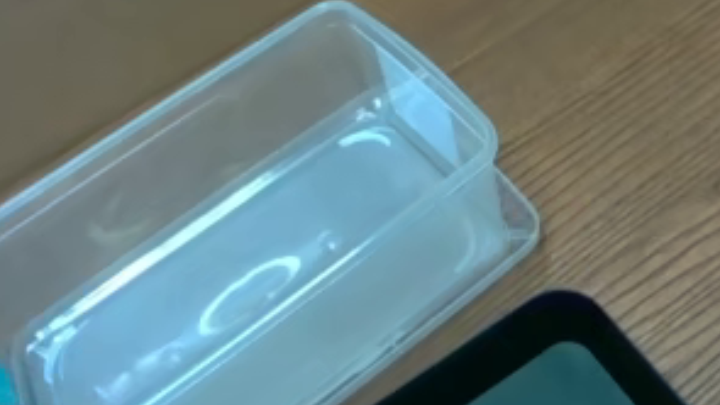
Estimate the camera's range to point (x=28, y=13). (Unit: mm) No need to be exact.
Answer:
600 millimeters
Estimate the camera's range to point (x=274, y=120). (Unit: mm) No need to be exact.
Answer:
557 millimeters
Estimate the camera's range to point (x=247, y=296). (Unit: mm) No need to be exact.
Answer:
524 millimeters
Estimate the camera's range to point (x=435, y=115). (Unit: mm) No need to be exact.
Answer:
474 millimeters
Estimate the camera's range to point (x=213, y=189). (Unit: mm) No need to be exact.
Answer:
569 millimeters
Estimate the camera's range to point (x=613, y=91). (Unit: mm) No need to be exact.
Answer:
540 millimeters
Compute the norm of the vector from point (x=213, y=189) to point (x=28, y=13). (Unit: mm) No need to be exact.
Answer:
196 millimeters
